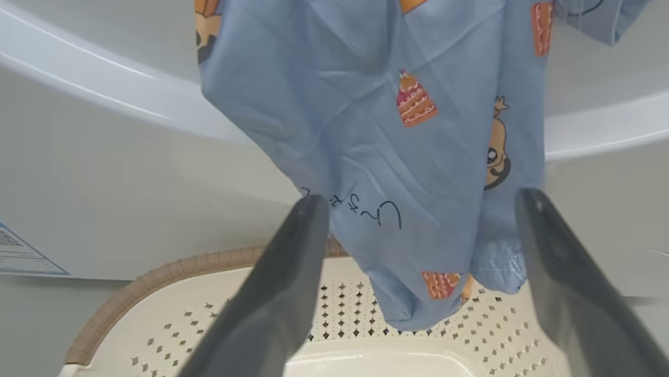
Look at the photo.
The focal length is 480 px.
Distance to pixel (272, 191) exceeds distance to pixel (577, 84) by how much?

88 millimeters.

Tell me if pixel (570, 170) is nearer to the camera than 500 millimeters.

Yes.

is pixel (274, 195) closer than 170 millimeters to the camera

No.

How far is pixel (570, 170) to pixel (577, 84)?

73 millimeters.

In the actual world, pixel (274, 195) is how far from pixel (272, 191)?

5 millimeters.

